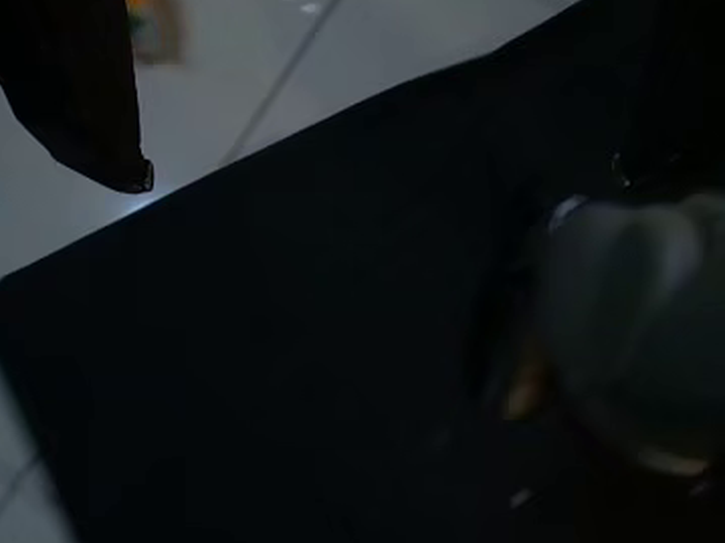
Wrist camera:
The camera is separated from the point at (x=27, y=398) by 63cm.
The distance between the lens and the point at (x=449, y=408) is 63cm.
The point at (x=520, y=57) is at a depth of 71cm.
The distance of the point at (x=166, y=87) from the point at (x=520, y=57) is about 31cm.
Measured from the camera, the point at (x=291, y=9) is 71cm away.
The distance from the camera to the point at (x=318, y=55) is 70cm.
